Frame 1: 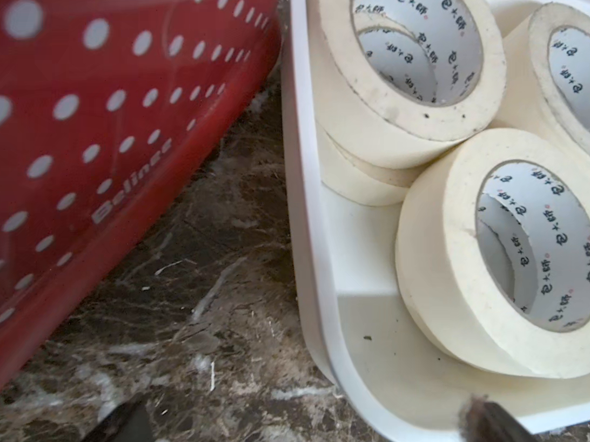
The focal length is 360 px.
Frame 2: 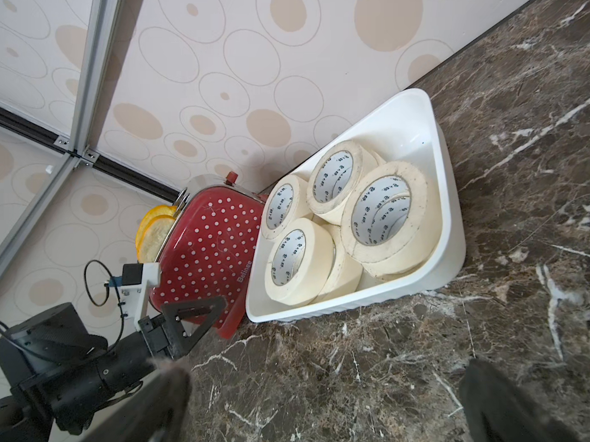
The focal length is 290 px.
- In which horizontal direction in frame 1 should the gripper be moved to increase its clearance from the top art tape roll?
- left
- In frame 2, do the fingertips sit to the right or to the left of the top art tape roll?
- left
